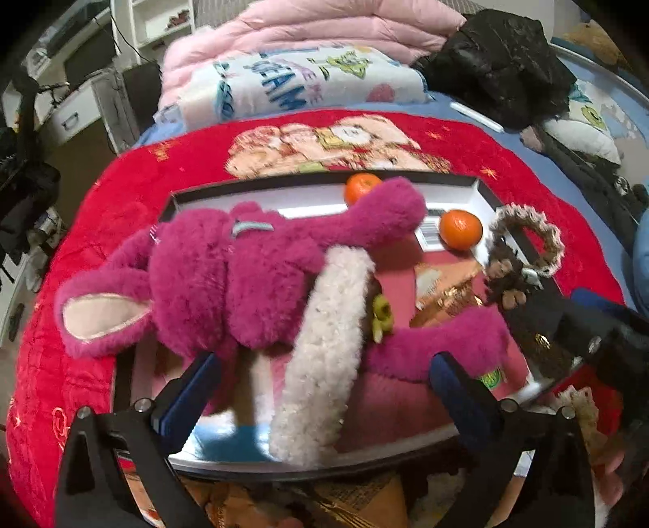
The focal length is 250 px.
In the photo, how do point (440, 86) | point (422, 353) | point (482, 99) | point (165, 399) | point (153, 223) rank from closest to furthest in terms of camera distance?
point (165, 399) < point (422, 353) < point (153, 223) < point (482, 99) < point (440, 86)

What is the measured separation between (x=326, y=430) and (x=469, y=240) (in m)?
0.173

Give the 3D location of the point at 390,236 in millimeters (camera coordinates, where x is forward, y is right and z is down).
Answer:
(142, 39, -25)

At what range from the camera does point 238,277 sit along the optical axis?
116mm

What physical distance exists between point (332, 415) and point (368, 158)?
29.5cm

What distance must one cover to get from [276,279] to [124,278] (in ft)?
0.268

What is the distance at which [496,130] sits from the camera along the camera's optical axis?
46.0 centimetres

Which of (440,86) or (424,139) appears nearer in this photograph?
(424,139)

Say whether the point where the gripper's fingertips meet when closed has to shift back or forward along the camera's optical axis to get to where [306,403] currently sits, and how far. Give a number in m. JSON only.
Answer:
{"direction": "back", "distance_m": 0.035}

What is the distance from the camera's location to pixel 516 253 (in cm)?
17.6

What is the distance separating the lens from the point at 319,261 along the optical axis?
0.425 ft

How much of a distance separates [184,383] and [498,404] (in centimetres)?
11.2

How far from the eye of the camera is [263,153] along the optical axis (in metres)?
0.299

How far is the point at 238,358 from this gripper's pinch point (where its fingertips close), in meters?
0.056

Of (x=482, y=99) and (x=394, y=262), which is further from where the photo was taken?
(x=482, y=99)

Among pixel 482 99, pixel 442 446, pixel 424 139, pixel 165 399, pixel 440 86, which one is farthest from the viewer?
pixel 440 86

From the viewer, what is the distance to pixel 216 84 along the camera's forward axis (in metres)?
0.364

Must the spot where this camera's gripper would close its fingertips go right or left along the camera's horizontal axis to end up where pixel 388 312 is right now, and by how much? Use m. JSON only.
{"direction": "right", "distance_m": 0.032}

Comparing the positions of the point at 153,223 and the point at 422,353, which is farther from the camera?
the point at 153,223

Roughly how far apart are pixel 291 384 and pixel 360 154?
29.2 cm

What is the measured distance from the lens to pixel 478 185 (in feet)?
0.726

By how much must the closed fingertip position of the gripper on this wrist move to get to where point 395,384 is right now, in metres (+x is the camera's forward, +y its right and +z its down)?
(0.003, 0.041, 0.027)

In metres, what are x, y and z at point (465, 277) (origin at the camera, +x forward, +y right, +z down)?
(0.130, 0.083, -0.001)

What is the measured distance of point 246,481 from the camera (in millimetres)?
76

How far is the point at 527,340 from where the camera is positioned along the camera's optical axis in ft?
0.428

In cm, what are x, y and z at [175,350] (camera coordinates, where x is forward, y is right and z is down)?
(10.7, -7.7, 3.7)

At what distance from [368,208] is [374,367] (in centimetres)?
9.1
